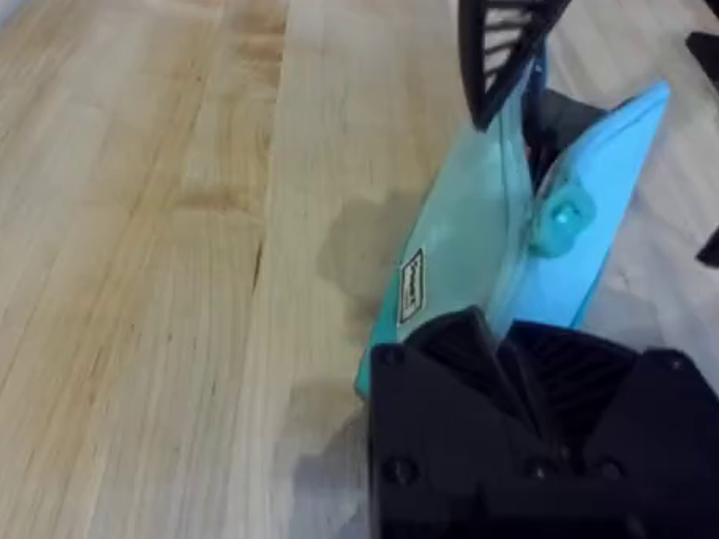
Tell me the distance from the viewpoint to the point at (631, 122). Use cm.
The camera is 23.3 cm from the point at (631, 122).

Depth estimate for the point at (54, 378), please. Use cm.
23.6 cm from the camera.

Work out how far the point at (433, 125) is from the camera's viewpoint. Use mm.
It's roughly 394 mm from the lens.

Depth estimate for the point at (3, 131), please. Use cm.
31.5 cm or so.

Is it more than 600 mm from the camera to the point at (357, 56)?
No

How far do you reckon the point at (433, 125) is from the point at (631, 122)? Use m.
Approximately 0.176 m.

